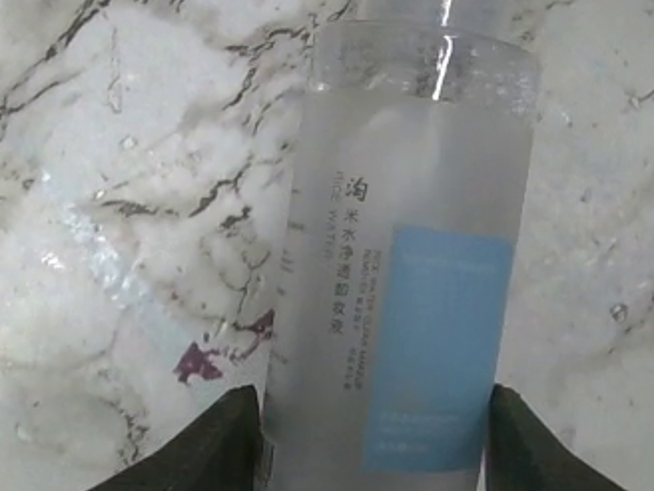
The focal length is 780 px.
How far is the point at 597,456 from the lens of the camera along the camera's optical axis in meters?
0.171

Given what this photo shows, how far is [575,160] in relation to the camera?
0.539 feet

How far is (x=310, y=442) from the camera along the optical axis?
128 mm

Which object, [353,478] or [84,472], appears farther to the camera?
[84,472]

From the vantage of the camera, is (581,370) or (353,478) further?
(581,370)

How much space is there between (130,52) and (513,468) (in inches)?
4.31

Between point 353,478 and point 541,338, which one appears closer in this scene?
point 353,478

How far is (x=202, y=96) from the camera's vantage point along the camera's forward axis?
16.2 cm

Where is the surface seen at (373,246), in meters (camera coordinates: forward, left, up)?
(0.125, -0.008, 0.000)

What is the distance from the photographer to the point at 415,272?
12.5cm

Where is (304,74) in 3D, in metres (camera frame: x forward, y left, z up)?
(0.162, 0.004, 0.034)

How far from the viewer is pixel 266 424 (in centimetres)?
13.8

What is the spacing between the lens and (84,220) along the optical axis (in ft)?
0.538

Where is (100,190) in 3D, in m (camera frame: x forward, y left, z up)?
(0.163, 0.045, 0.011)

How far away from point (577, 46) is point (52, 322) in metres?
0.123

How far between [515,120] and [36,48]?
0.094 m

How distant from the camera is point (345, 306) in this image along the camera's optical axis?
12.6 centimetres

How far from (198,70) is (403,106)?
0.175 ft

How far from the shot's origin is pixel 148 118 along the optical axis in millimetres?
162

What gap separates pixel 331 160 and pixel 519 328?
6.5cm

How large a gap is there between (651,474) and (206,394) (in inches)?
4.06
